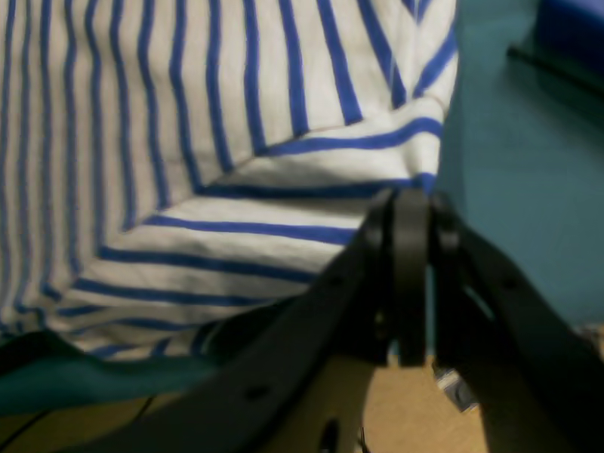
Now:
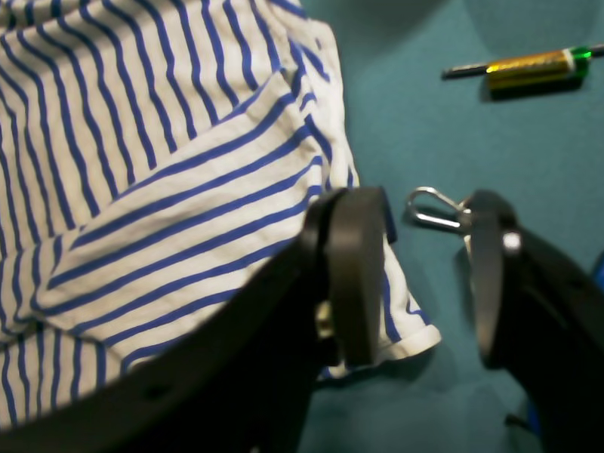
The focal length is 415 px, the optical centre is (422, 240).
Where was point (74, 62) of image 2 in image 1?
out of view
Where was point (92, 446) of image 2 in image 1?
on the gripper
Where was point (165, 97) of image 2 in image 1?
out of view
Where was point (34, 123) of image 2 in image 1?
out of view
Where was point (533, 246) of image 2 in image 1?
on the gripper
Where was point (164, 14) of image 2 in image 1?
out of view
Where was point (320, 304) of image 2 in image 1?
on the gripper
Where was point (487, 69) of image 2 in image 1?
out of view
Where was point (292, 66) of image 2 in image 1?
out of view
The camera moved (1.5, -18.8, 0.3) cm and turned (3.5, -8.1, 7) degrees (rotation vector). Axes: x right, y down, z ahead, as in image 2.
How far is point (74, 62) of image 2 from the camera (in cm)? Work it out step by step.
Match in image 1: out of view, so can't triangulate
Estimated depth ≈ 28.6 cm
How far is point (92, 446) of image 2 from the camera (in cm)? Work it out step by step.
Match in image 1: it moves with the camera, so can't triangulate
Estimated depth ≈ 4.5 cm
